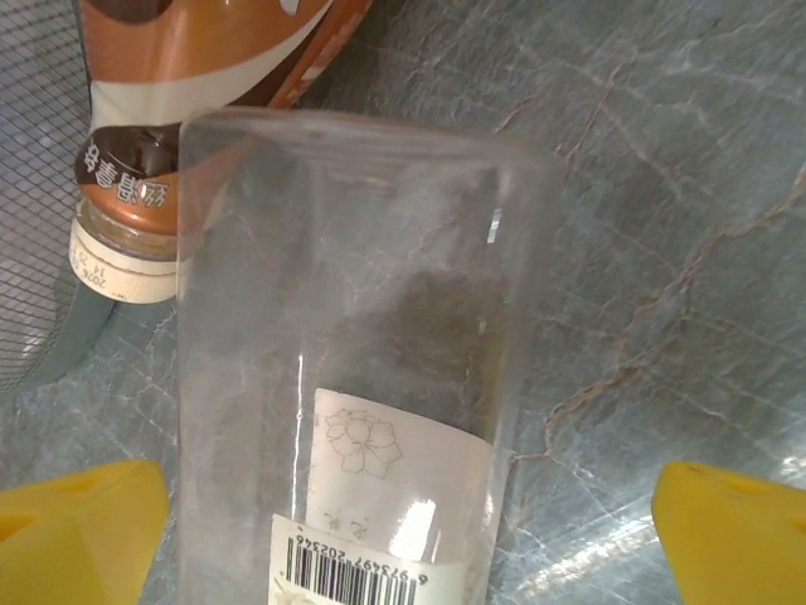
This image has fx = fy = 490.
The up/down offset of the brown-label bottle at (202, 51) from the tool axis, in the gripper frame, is 7 centimeters up.
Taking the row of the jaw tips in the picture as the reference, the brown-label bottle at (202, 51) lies above it.
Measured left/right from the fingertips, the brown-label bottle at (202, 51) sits 4 centimeters to the left.
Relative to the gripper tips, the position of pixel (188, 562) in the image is lower.
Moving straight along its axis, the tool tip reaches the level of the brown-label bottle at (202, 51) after 3 centimeters.
